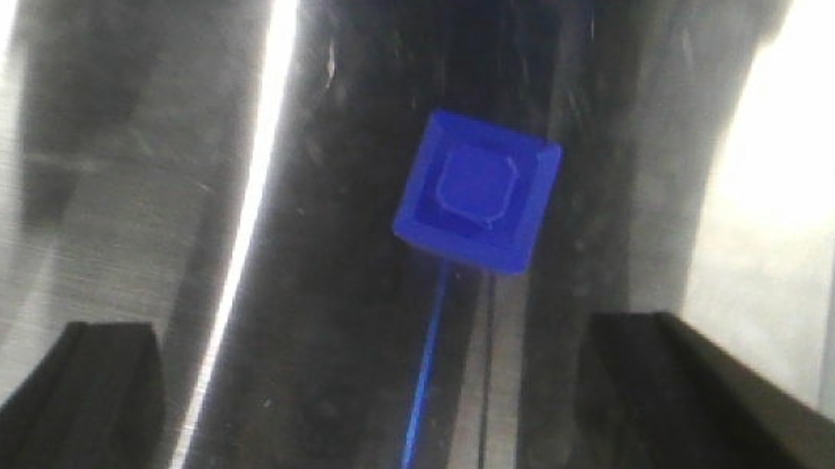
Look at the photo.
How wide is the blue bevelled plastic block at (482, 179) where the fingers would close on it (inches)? 1.8in
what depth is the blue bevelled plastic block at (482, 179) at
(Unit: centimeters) 24.9cm or so.
